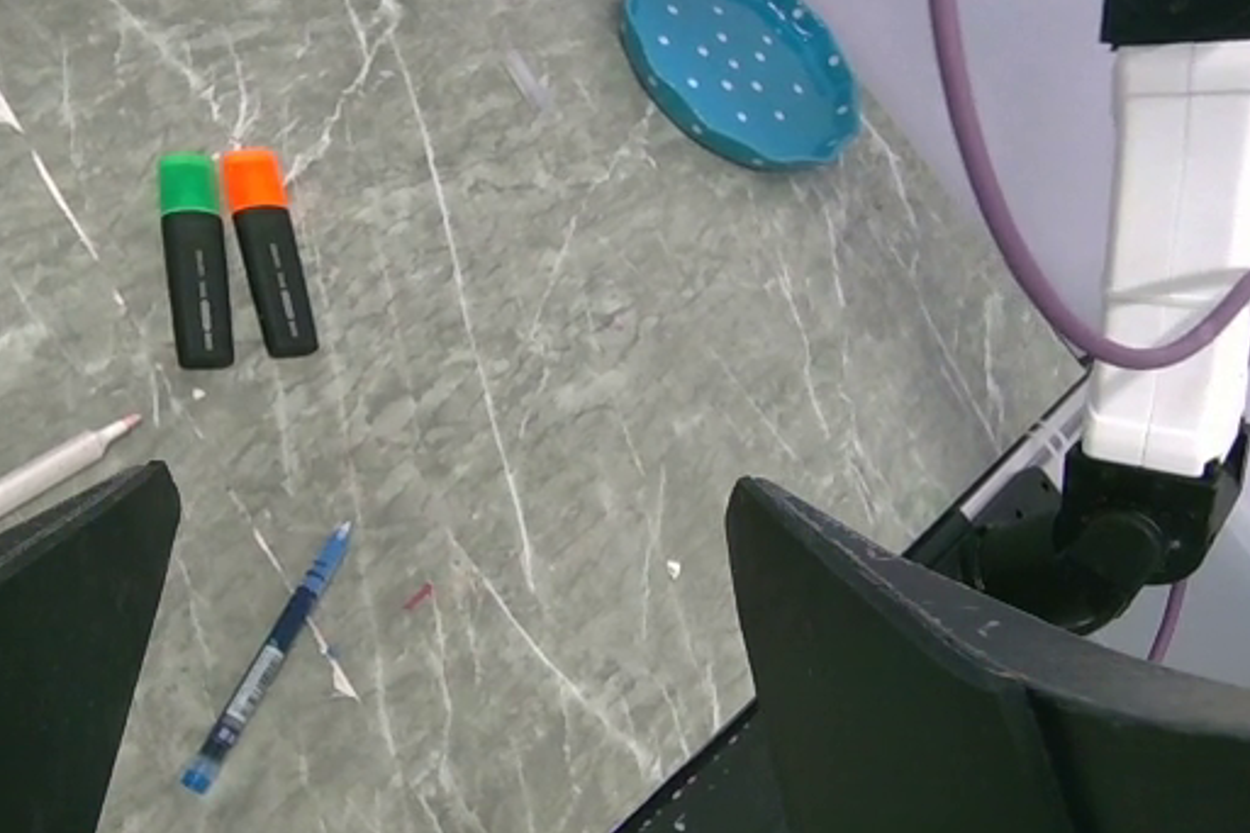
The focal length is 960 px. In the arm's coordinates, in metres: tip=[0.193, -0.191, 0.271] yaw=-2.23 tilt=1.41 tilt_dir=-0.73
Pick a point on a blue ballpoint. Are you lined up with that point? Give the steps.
Blue ballpoint: pixel (235, 717)
Where the gripper would land if lowered straight down: (189, 737)
Offset right in the image ≈ 0.014 m
Offset up in the image ≈ 0.007 m
Image right, in the arm's axes = (cos(yaw), sin(yaw)) = (cos(-2.23), sin(-2.23)) = (-0.612, -0.790)
Image up, in the arm's axes = (-sin(yaw), cos(yaw)) = (0.790, -0.612)
Move = offset right × image right + offset up × image up = 0.014 × (-0.612, -0.790) + 0.007 × (0.790, -0.612) = (-0.003, -0.015) m
Goal = tip + move = (0.193, -0.191) + (-0.003, -0.015) = (0.190, -0.206) m
Distance to move = √((-0.003)² + (-0.015)²) = 0.015 m
Lined up (within 0.02 m)? 0.015 < 0.02, so yes
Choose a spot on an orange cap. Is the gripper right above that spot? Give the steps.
Orange cap: pixel (252, 169)
Where the gripper would land if lowered straight down: (189, 737)
Offset right in the image ≈ -0.016 m, ignoring height (the point only appears right of the landing spot because of the viewpoint)
Offset up in the image ≈ 0.254 m
Image right, in the arm's axes = (cos(yaw), sin(yaw)) = (cos(-2.23), sin(-2.23)) = (-0.612, -0.790)
Image up, in the arm's axes = (-sin(yaw), cos(yaw)) = (0.790, -0.612)
Move = offset right × image right + offset up × image up = -0.016 × (-0.612, -0.790) + 0.254 × (0.790, -0.612) = (0.210, -0.143) m
Goal = tip + move = (0.193, -0.191) + (0.210, -0.143) = (0.403, -0.334) m
Distance to move = √(0.210² + (-0.143)²) = 0.254 m
Lined up (within 0.02 m)? 0.254 ≥ 0.02, so no
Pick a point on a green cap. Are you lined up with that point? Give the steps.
Green cap: pixel (186, 174)
Where the gripper would land if lowered straight down: (189, 737)
Offset right in the image ≈ -0.044 m
Offset up in the image ≈ 0.240 m
Image right, in the arm's axes = (cos(yaw), sin(yaw)) = (cos(-2.23), sin(-2.23)) = (-0.612, -0.790)
Image up, in the arm's axes = (-sin(yaw), cos(yaw)) = (0.790, -0.612)
Move = offset right × image right + offset up × image up = -0.044 × (-0.612, -0.790) + 0.240 × (0.790, -0.612) = (0.217, -0.112) m
Goal = tip + move = (0.193, -0.191) + (0.217, -0.112) = (0.410, -0.303) m
Distance to move = √(0.217² + (-0.112)²) = 0.244 m
Lined up (within 0.02 m)? 0.244 ≥ 0.02, so no
